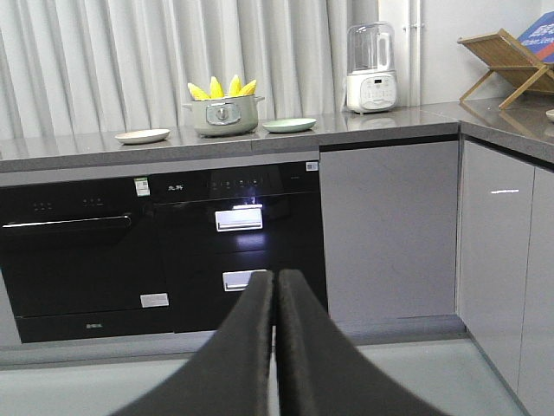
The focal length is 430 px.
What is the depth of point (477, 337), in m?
1.428
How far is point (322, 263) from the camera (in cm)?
155.8
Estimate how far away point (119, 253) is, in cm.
154.0
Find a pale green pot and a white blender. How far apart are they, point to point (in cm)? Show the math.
Pale green pot: pixel (223, 115), depth ≈ 147.8 cm
White blender: pixel (370, 69), depth ≈ 180.9 cm
Offset across the image ≈ 62.9 cm
Depth offset = 180.9 − 147.8 = 33.1 cm
Total distance = √(offset across the image² + depth offset²) = √(62.9² + 33.1²) = 71.1 cm
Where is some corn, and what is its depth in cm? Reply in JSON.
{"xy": [215, 88], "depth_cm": 164.7}
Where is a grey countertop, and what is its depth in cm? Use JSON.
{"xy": [381, 130], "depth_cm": 140.2}
